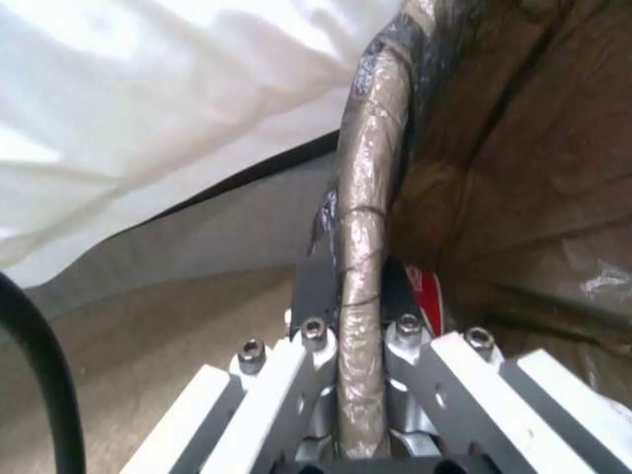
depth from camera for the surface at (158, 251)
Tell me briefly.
The surface at (158, 251) sits about 19.9 in away.
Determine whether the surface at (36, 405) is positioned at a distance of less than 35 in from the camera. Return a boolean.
True
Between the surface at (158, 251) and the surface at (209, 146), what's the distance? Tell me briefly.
11.6 in
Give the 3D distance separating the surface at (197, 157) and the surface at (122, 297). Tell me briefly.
Somewhere around 15.4 in.
